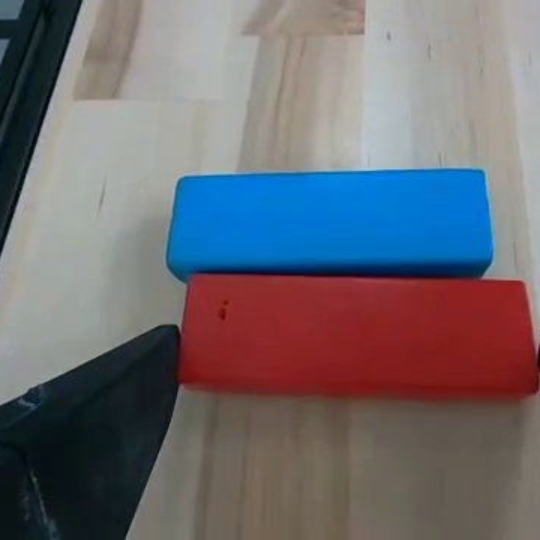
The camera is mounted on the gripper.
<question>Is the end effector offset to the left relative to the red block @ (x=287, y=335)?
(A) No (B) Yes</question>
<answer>(A) No</answer>
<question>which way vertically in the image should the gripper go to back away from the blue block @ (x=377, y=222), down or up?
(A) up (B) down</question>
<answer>(B) down</answer>
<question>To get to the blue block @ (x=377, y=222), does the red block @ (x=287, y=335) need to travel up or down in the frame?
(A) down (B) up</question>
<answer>(B) up</answer>
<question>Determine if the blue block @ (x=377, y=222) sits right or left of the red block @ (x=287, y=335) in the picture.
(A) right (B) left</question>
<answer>(A) right</answer>
